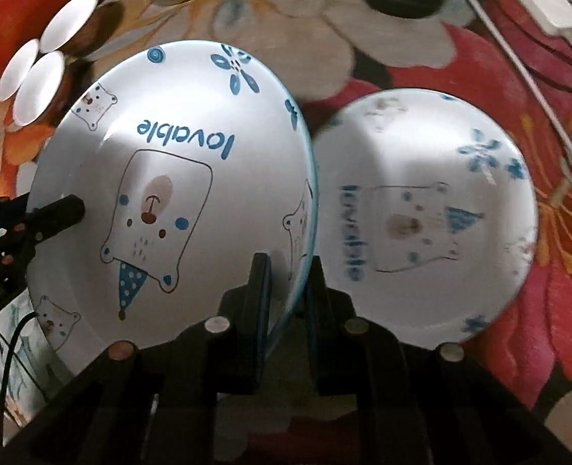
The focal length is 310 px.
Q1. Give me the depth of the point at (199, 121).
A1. 15.2 cm

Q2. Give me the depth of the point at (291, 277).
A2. 12.2 cm

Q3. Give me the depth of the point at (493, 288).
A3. 19.2 cm

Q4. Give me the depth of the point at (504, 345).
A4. 21.0 cm

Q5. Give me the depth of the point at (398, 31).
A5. 25.3 cm

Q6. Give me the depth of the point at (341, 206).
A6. 22.9 cm

